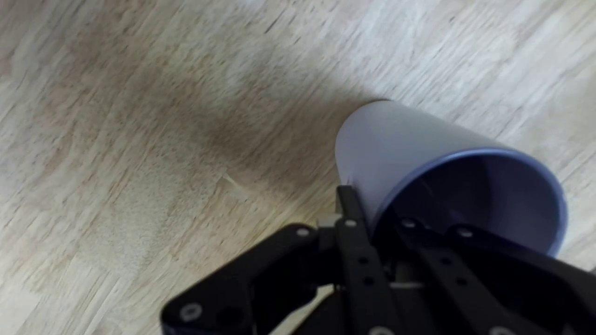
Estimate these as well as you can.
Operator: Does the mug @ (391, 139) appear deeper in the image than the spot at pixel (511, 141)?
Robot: no
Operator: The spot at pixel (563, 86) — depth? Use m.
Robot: 0.253 meters
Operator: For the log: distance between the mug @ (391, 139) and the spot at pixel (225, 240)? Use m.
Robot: 0.172 meters
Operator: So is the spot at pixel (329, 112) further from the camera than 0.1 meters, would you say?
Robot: yes
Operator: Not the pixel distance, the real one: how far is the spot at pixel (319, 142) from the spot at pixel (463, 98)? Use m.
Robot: 0.110 meters
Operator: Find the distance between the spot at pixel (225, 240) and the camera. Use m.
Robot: 0.279 meters
